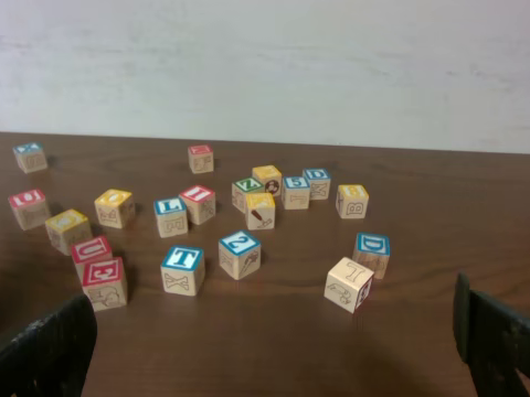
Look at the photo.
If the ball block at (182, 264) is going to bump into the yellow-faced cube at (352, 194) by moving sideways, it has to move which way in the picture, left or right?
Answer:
right
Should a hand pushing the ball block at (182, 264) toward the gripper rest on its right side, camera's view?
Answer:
no
